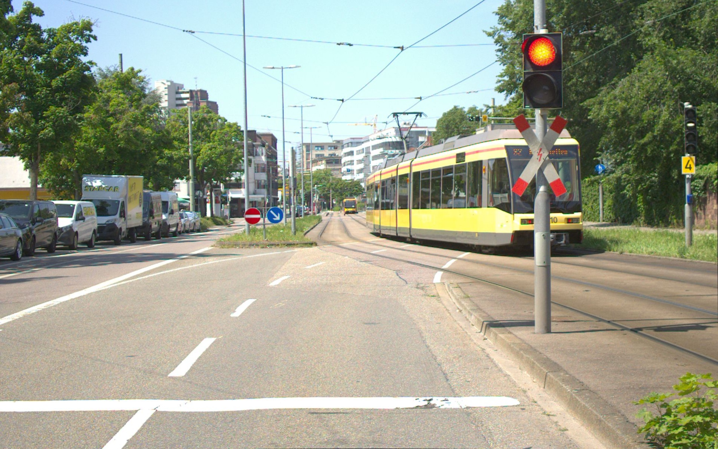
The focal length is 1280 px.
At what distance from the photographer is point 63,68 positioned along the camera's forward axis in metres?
56.1

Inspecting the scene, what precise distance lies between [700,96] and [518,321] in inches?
1525

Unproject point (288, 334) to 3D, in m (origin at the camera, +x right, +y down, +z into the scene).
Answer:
(-0.78, 1.30, 14.62)

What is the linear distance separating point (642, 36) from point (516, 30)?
20.3 feet

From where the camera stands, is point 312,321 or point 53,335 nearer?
point 53,335

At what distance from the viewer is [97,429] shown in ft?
28.0

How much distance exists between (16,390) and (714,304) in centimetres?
960

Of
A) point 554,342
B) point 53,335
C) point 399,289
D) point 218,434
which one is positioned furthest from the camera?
point 399,289

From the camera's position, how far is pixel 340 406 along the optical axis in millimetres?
9479

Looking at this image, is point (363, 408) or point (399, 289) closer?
point (363, 408)

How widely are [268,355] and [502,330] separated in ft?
9.00

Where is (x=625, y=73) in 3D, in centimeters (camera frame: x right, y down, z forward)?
(1156, -626, 5502)

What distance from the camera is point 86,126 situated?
54127 mm

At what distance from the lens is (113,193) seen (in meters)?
57.9

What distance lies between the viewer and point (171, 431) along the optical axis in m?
8.55

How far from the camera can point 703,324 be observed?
1394 cm

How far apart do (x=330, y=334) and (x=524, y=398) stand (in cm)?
496

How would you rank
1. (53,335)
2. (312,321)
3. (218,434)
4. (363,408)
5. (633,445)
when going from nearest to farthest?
(633,445) → (218,434) → (363,408) → (53,335) → (312,321)

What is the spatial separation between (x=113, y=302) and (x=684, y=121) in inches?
1377

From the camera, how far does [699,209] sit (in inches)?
2058

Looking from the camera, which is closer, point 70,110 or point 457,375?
point 457,375

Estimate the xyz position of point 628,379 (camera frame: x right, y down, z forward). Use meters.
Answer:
(2.05, 1.20, 9.66)

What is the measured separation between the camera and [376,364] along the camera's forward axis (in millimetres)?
11740
